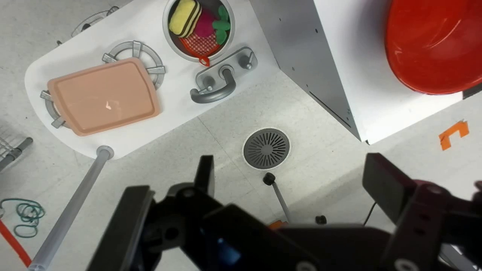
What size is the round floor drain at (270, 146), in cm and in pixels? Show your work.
Actual size ≈ 22.0 cm
Edge pixels: (245, 159), (287, 138)
Size in pixels = √((287 − 245)² + (159 − 138)²) = 47 px
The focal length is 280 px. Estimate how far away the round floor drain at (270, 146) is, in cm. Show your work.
Distance from the camera = focal length × actual size ÷ size in pixels = 280 × 22.0 ÷ 47 = 131.1 cm
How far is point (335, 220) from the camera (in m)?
1.537
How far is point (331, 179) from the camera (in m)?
1.403
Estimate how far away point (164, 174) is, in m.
1.312
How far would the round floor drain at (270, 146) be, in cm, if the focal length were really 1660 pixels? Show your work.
Distance from the camera = focal length × actual size ÷ size in pixels = 1660 × 22.0 ÷ 47 = 777.0 cm
